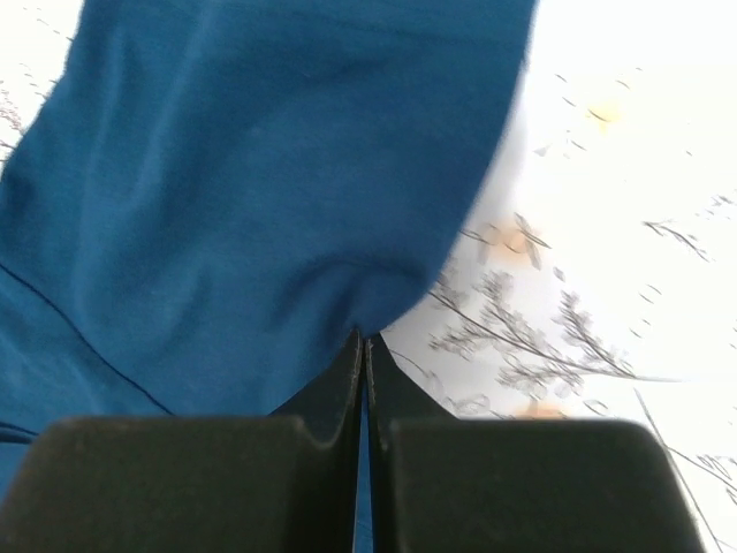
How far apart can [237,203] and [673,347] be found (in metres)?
0.14

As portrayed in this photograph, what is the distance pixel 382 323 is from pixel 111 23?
5.03 inches

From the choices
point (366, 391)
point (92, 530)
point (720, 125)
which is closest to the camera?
point (92, 530)

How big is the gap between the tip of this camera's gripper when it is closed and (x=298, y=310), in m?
0.03

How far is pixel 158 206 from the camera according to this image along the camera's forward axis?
0.491ft

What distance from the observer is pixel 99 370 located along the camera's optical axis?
0.18 metres

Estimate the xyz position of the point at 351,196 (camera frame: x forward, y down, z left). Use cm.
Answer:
(13.9, -2.6, 0.5)

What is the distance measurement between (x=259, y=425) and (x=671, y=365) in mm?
151

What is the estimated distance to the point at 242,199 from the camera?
0.481 ft

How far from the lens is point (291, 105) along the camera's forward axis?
136mm

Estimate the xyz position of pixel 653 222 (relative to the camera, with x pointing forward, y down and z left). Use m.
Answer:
(0.131, -0.017, -0.083)

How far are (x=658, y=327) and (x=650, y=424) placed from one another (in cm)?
3.4

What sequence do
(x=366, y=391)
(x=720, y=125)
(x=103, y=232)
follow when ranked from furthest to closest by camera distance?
(x=103, y=232) → (x=720, y=125) → (x=366, y=391)

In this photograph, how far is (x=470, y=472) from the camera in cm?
3.1

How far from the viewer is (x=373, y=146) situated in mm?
135

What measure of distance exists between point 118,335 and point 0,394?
0.07 meters

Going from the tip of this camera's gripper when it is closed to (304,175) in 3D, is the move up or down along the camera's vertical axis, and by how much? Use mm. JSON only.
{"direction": "up", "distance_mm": 52}

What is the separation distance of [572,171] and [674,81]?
0.110ft

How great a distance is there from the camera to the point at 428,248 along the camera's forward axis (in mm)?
141

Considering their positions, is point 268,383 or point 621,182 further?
point 268,383

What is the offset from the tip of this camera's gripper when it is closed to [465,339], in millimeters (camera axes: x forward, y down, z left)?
(1, 0, -34)

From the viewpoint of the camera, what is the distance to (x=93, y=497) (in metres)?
0.03

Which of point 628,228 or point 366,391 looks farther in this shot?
point 628,228

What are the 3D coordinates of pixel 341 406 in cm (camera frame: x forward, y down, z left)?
(8.5, 2.3, 0.5)

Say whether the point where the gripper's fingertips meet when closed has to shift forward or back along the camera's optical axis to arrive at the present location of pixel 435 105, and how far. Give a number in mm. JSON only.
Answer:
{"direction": "back", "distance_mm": 20}

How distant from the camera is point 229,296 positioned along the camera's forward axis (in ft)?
0.51
